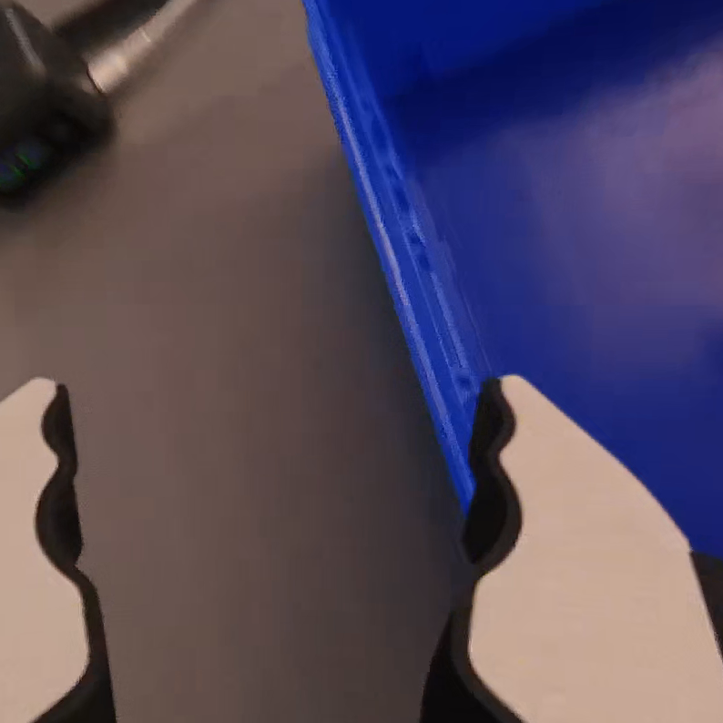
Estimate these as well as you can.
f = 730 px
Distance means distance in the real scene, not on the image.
Input: Can you measure pixel [575, 655] to pixel [143, 102]?
Output: approx. 33.9 centimetres
Input: Which is further into the scene, pixel [493, 688] or pixel [143, 102]?
Output: pixel [143, 102]
Input: What is the Euclidean distance between pixel [377, 298] and pixel [493, 688]?
Output: approx. 24.8 centimetres
Input: depth check: pixel [404, 471] beyond pixel [575, 655]? Write 1 for yes and 0 for no.
Output: 1
Input: Is pixel [275, 708] out past 20 centimetres from the camera? Write 1 for yes and 0 for no.
Output: 1
Input: Distance of pixel [377, 298] from camera < 10 centimetres? Write 1 for yes and 0 for no.
Output: 0
Input: Using depth, how far is pixel [404, 471] from pixel [275, 708]?
Output: approx. 11.5 centimetres
Input: What's the distance from my viewpoint to pixel [379, 309]?
Output: approx. 31.1 centimetres
